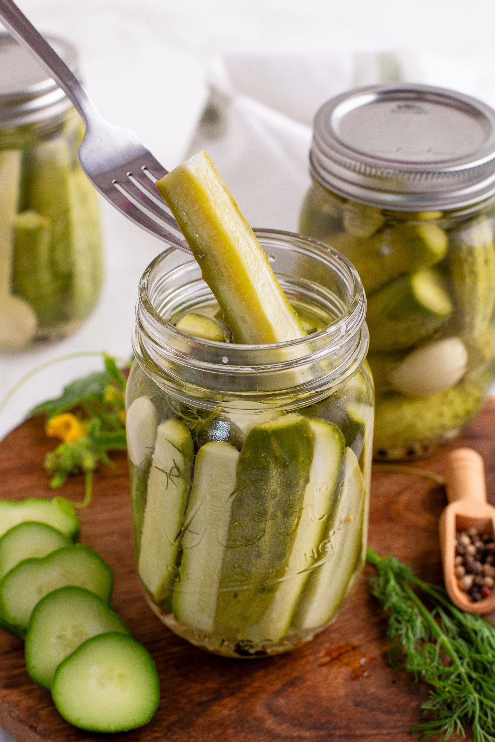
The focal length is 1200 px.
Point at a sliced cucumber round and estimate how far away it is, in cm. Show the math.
Pixel: (107, 685)
Endpoints: (52, 695), (157, 676)
Span in the image = √((157 − 52)² + (695 − 676)²) = 107 px
Actual span ≈ 4.1 cm
Distance = focal length × actual span ÷ span in the image = 1200 × 4.1 ÷ 107 = 46.0 cm
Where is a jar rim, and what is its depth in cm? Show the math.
Pixel: (256, 356)
Endpoints: (136, 329), (363, 318)
Span in the image = √((363 − 136)² + (329 − 318)²) = 227 px
Actual span ≈ 8.2 cm
Distance = focal length × actual span ÷ span in the image = 1200 × 8.2 ÷ 227 = 43.3 cm
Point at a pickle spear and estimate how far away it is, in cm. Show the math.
Pixel: (264, 516)
Endpoints: (236, 628), (291, 414)
Span in the image = √((291 − 236)² + (628 − 414)²) = 221 px
Actual span ≈ 8.1 cm
Distance = focal length × actual span ÷ span in the image = 1200 × 8.1 ÷ 221 = 44.0 cm
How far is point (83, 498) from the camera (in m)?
0.590
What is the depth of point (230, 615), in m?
0.464
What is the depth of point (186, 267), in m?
0.479
